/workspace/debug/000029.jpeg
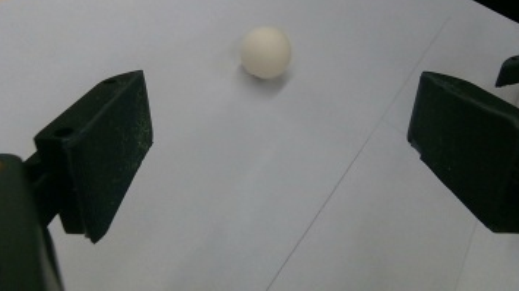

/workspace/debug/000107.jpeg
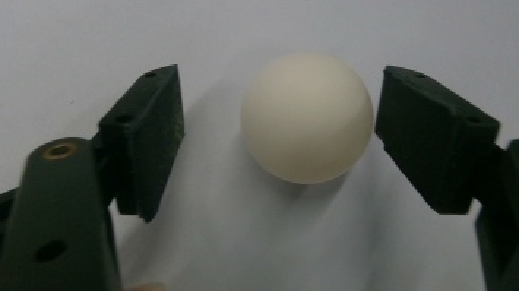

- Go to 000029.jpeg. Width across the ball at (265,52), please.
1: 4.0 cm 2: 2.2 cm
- 1
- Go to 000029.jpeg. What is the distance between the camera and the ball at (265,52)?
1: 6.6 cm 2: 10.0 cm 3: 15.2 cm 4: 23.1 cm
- 4
